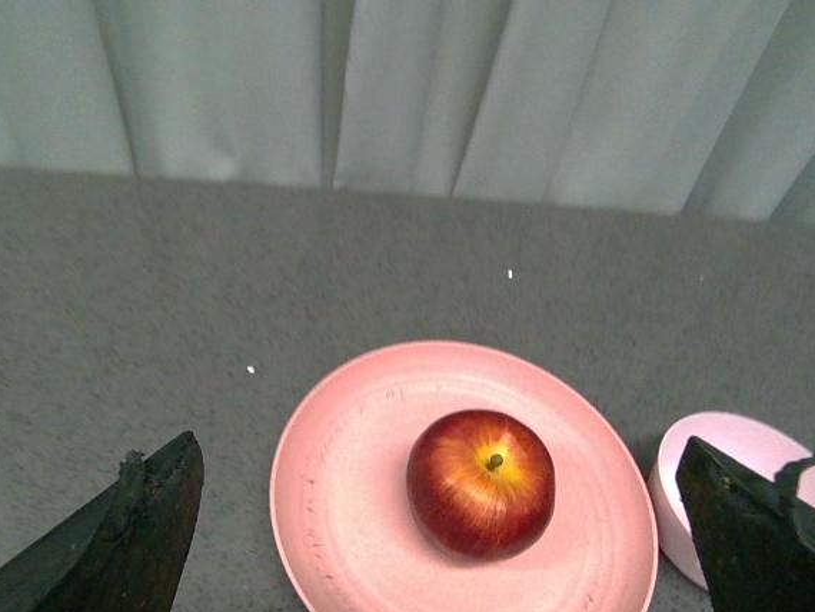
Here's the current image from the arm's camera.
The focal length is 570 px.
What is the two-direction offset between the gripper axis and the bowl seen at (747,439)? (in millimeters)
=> Go 231 millimeters to the right and 170 millimeters down.
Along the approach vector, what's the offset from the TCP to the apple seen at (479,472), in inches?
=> About 5.4 inches.
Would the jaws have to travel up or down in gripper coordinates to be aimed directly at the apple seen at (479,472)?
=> Go down.
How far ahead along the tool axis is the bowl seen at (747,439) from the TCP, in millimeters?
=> Roughly 215 millimeters ahead of the tips.
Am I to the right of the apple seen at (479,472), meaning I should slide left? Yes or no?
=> no
